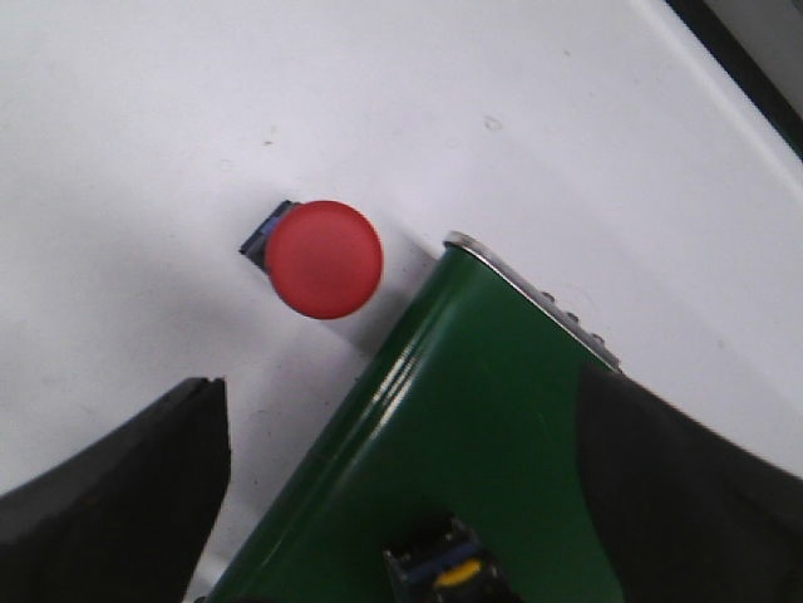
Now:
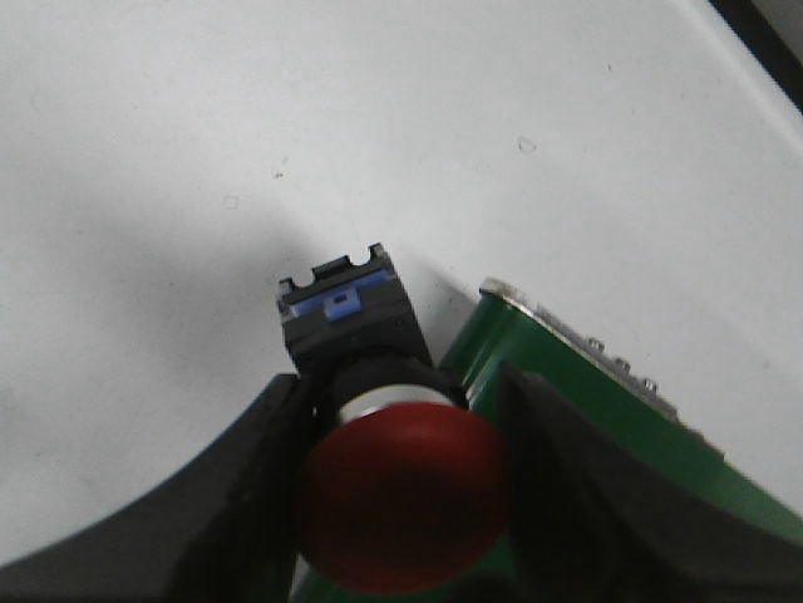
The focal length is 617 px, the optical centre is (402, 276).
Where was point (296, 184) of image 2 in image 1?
[285, 151]
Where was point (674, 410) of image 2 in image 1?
[617, 360]
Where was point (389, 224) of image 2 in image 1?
[369, 191]
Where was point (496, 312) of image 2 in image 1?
[457, 262]
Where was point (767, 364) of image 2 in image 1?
[719, 339]
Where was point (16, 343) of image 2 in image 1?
[30, 281]
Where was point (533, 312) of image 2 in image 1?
[489, 260]
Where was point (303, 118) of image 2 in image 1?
[292, 92]
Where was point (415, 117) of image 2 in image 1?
[395, 96]
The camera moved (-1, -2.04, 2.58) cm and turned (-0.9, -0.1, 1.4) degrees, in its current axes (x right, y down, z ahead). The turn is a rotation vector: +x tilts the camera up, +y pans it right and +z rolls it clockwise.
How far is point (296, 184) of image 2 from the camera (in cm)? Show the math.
Same point in image 1: (285, 151)
Lens distortion: small
Without the rotation = (285, 151) rotated by (0.9, 0.1, -1.4) degrees = (283, 144)
Disparity in y = 144 − 184 = -40 px
Pixels from centre = 144 − 276 = -132 px
Depth = (focal length × move down − pixels from centre × move ahead) / disparity = (617 × (-2.04) − (-132) × 2.58) / (-40) = (-1258.68 − (-340.56)) / (-40) = -918.12 / (-40) = 23.0 cm
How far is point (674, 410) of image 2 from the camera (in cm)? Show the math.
Same point in image 1: (617, 360)
Lens distortion: small
Without the rotation = (617, 360) rotated by (0.9, 0.1, -1.4) degrees = (620, 345)
Disparity in y = 345 − 410 = -65 px
Pixels from centre = 345 − 276 = 69 px
Depth = (focal length × move down − pixels from centre × move ahead) / disparity = (617 × (-2.04) − 69 × 2.58) / (-65) = (-1258.68 − 178.02) / (-65) = -1436.7 / (-65) = 22.1 cm
